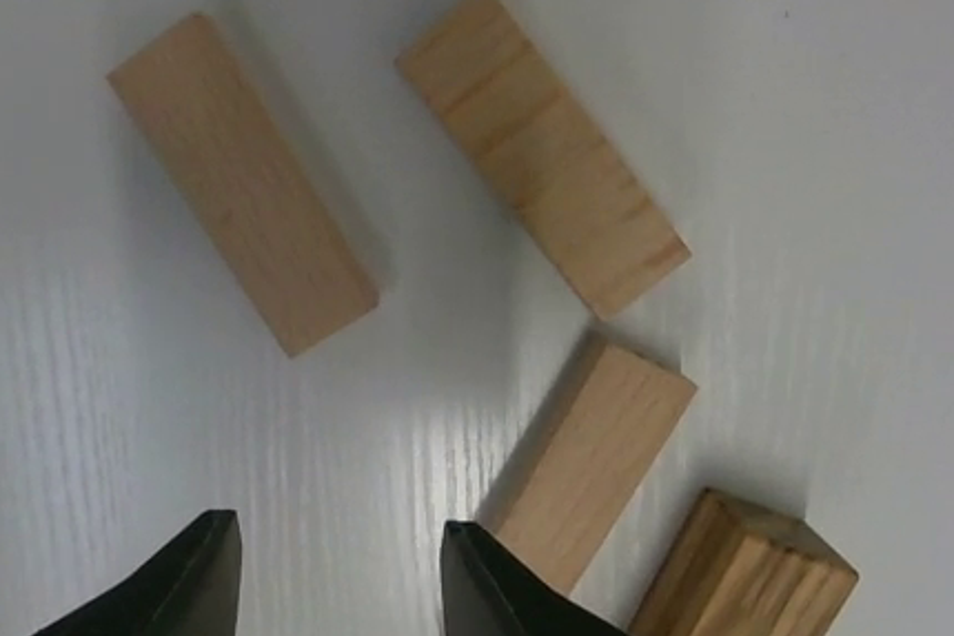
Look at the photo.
<question>What's the distance between the gripper's fingertips and the block at (478,72)?</question>
<answer>4.1 inches</answer>
